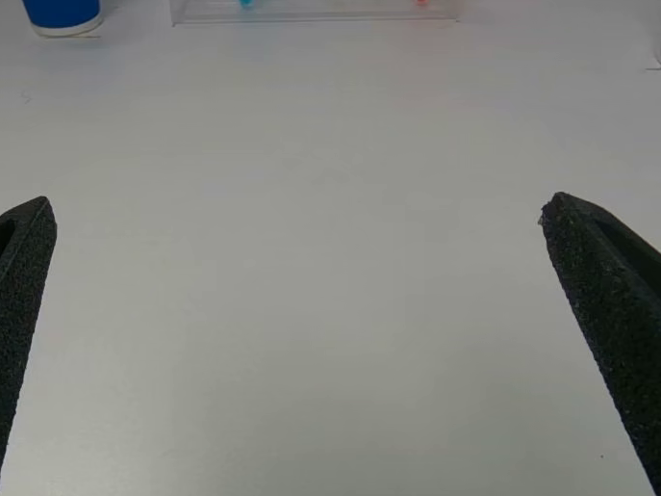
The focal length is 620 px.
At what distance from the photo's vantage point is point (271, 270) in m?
0.309

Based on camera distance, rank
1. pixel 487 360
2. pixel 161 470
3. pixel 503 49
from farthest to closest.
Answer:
pixel 503 49, pixel 487 360, pixel 161 470

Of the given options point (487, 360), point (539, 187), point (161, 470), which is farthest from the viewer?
point (539, 187)

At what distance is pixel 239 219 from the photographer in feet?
1.097

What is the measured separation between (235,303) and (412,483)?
0.367 feet

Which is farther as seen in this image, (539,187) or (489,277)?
(539,187)

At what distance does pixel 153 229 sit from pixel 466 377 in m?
0.174

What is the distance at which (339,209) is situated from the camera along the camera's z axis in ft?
1.134

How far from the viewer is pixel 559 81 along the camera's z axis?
1.517 ft

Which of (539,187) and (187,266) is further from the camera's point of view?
(539,187)

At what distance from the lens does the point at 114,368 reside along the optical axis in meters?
0.261

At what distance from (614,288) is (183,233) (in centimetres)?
25.4

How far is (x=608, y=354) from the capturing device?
10.4 centimetres

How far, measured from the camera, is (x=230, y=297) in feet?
0.966

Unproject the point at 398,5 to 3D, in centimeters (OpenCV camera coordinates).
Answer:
(5.7, -20.9, 53.8)

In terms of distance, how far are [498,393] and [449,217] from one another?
111 mm

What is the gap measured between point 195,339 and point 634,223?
239 mm

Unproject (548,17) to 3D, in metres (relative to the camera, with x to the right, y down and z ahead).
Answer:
(0.184, -0.196, 0.546)

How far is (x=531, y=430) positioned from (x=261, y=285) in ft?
0.434

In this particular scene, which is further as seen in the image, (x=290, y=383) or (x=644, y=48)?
(x=644, y=48)

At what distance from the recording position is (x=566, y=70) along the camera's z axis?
475mm

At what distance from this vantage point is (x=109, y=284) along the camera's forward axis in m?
0.295

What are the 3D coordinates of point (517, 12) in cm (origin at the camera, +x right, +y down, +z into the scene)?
(15.9, -20.4, 55.2)
